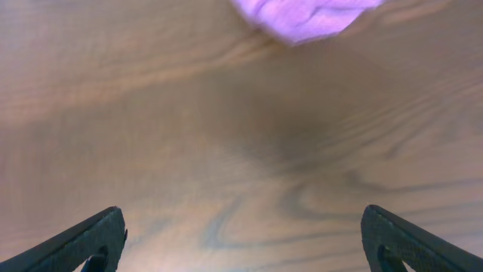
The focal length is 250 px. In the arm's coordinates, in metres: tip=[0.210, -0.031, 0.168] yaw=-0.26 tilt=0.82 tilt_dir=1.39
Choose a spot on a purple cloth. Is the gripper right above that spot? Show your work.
Purple cloth: pixel (303, 21)
Where the gripper would land: (255, 231)
Gap right in the picture ≈ 0.068 m
Gap up in the picture ≈ 0.252 m
Picture right, in the arm's axes = (cos(yaw), sin(yaw)) = (cos(-0.26), sin(-0.26)) = (0.966, -0.257)
Picture up, in the arm's axes = (-sin(yaw), cos(yaw)) = (0.257, 0.966)
Move = gap right · picture right + gap up · picture up = 0.068 · (0.966, -0.257) + 0.252 · (0.257, 0.966) = (0.130, 0.226) m
Goal = tip + move = (0.210, -0.031) + (0.130, 0.226) = (0.340, 0.195) m
Distance to move = √(0.130² + 0.226²) = 0.261 m
Lined up (within 0.02 m)? 0.261 ≥ 0.02, so no
